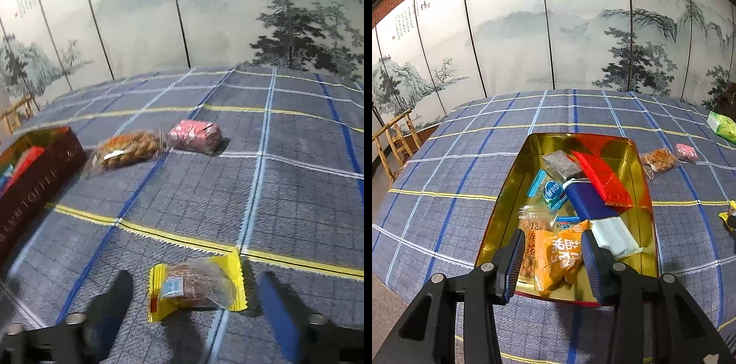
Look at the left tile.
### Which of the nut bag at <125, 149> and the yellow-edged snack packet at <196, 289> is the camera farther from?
The nut bag.

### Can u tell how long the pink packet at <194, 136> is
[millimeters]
Approx. 57mm.

